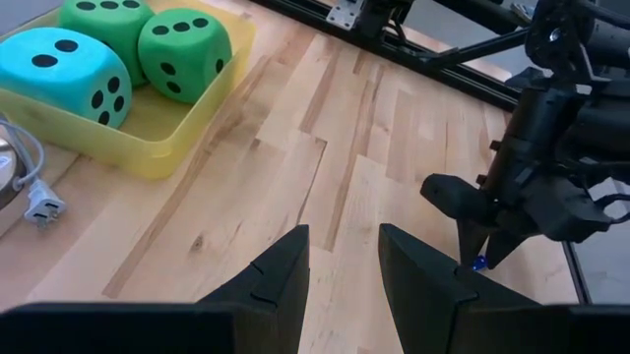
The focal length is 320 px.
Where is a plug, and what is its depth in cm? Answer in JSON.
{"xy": [46, 206], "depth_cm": 26.2}
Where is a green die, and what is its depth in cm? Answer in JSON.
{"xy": [184, 48], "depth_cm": 32.8}
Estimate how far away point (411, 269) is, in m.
0.079
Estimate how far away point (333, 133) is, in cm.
44.0
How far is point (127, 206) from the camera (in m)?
0.297
